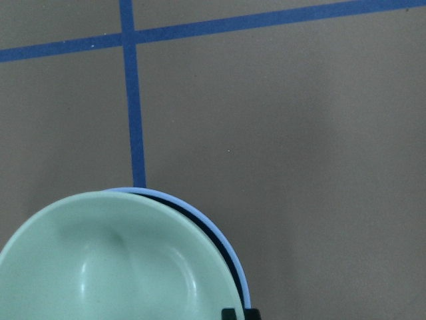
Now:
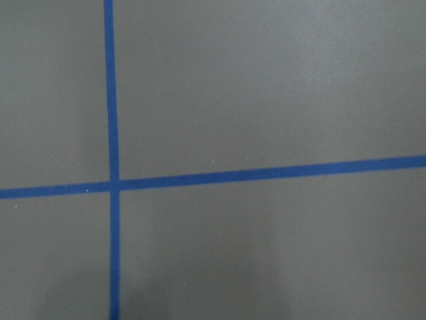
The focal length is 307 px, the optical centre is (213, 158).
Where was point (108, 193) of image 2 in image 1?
[121, 47]
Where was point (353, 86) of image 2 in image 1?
out of view
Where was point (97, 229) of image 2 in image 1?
[108, 94]
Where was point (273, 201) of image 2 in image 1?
[335, 46]
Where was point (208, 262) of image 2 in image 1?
[253, 126]
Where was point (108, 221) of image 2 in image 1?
[121, 84]
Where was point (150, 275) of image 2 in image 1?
[179, 147]
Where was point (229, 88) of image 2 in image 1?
out of view
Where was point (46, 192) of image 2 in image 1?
[40, 52]
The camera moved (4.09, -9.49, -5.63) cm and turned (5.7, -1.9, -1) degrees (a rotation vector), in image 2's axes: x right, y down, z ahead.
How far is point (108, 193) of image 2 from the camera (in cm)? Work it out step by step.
Match in image 1: (121, 47)
Lens distortion: small
Corrected for the turn = (121, 47) rotated by (-5.7, 1.9, 1) degrees = (136, 80)
Shift in y = 80 − 193 = -113 px
Pixels from centre = 80 − 158 = -78 px
Depth = (focal length × move down − pixels from centre × move ahead) ÷ shift = (307 × (-9.49) − (-78) × (-5.63)) ÷ (-113) = (-2913.43 − 439.14) ÷ (-113) = -3352.57 ÷ (-113) = 29.7 cm
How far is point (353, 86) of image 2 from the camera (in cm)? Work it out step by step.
Match in image 1: out of view, so can't triangulate
Estimated depth ≈ 27.5 cm
